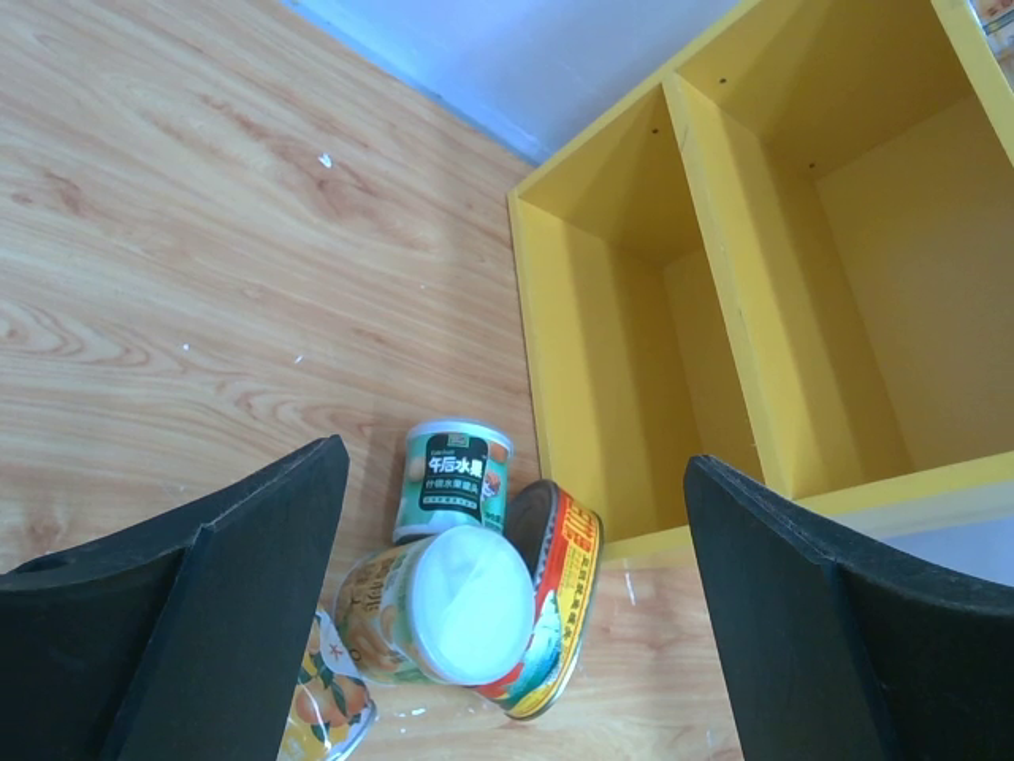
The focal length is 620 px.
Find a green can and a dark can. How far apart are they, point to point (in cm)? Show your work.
Green can: pixel (455, 458), depth ≈ 35.9 cm
Dark can: pixel (555, 531), depth ≈ 38.4 cm
Difference in the image plane ≈ 7.6 cm
Depth difference = 38.4 − 35.9 = 2.5 cm
Total distance = √(difference in the image plane² + depth difference²) = √(7.6² + 2.5²) = 8.0 cm
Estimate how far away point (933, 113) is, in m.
0.521
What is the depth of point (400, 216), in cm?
48.4
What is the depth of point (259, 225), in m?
0.395
